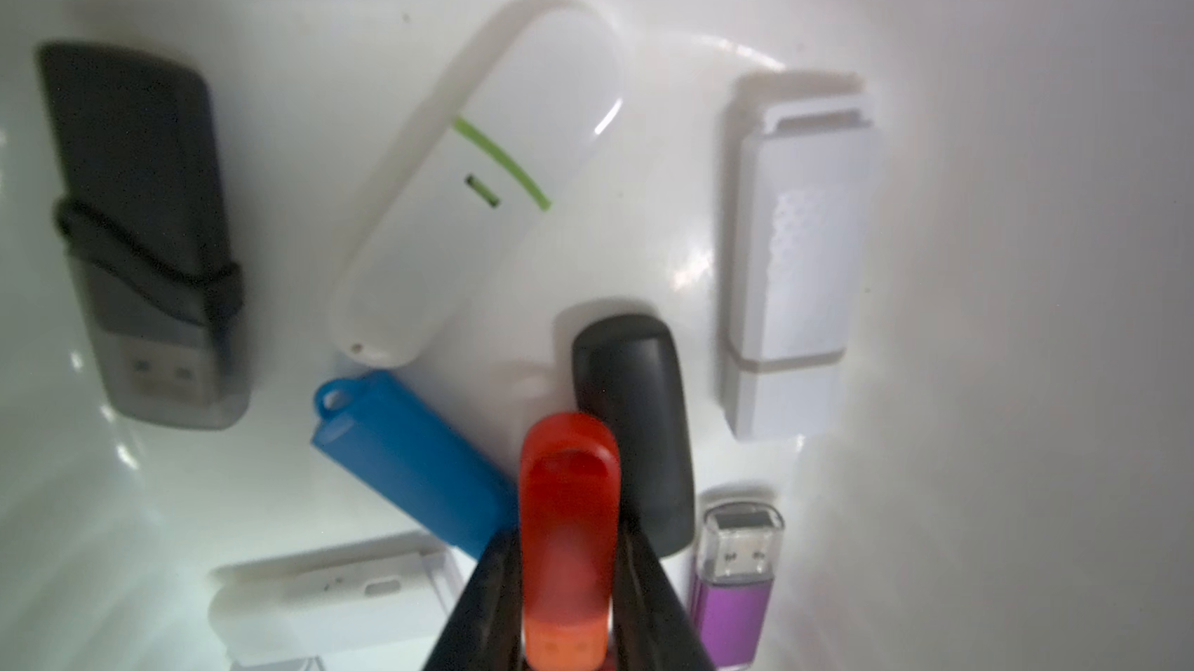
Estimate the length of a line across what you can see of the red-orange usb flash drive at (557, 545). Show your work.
Actual size: about 1.7 cm
Endpoints: (521, 545), (616, 545)
Size in the image = 616 - 521 = 95 px
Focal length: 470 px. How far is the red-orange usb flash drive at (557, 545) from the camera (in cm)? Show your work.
Depth = focal length * actual size / size in the image = 470 * 1.7 / 95 = 8.4 cm
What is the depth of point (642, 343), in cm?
8.1
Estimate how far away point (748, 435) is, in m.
0.09
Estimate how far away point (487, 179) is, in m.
0.07
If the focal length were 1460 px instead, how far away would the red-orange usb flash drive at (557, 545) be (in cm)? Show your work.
Depth = focal length * actual size / size in the image = 1460 * 1.7 / 95 = 26.1 cm
